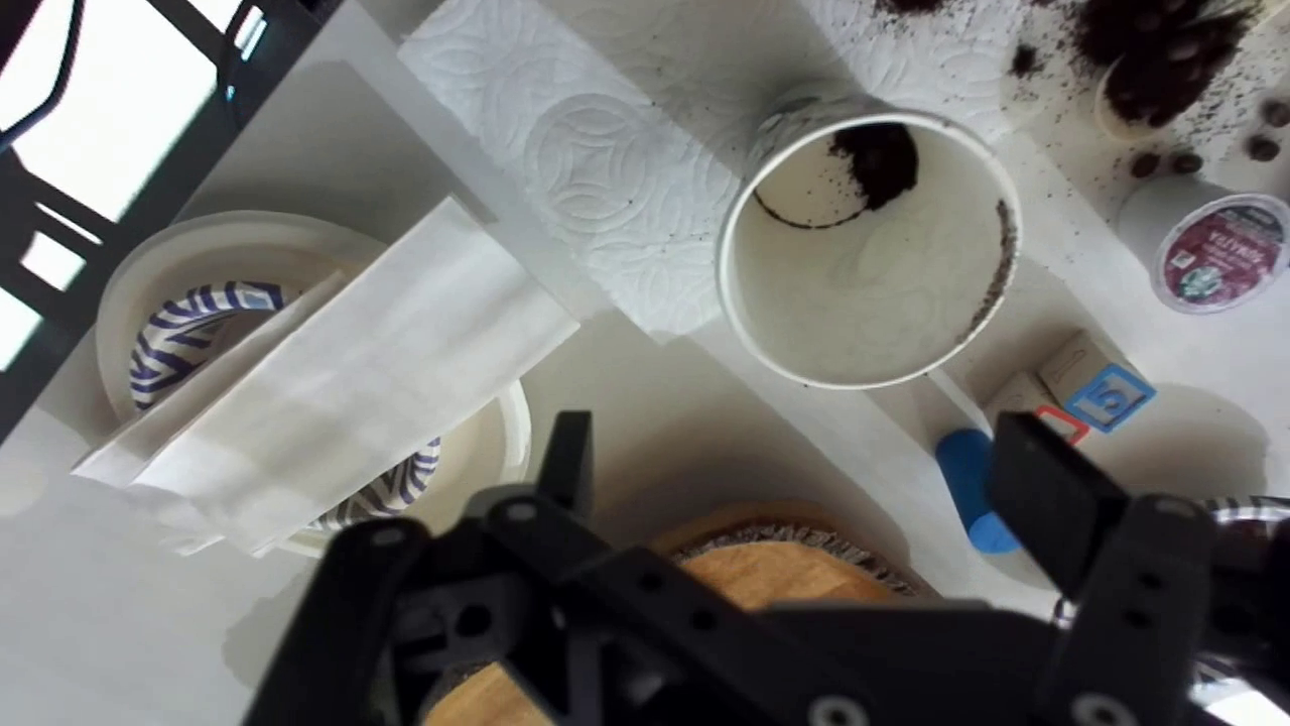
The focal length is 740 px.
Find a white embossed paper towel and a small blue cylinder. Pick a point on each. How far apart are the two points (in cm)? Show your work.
White embossed paper towel: at (595, 170), depth ≈ 31.9 cm
Small blue cylinder: at (969, 483), depth ≈ 35.7 cm
Offset in the image plane ≈ 22.7 cm
Depth offset = 35.7 − 31.9 = 3.8 cm
Distance = √(offset in the image plane² + depth offset²) = √(22.7² + 3.8²) = 23.0 cm
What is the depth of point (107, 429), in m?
0.430
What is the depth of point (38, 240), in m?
0.364
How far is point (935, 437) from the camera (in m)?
0.389
